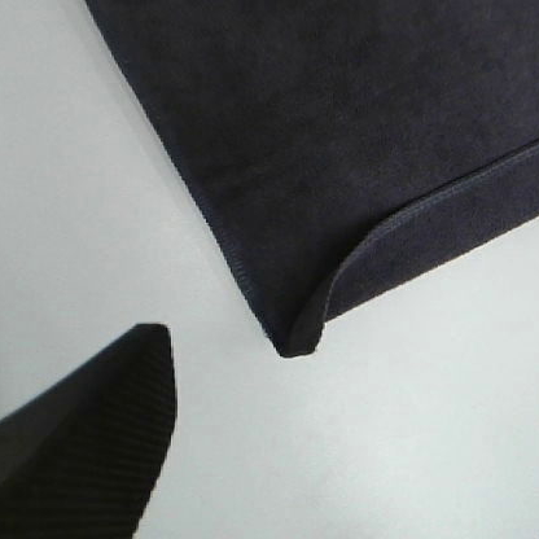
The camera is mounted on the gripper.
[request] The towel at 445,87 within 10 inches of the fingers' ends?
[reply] Yes.
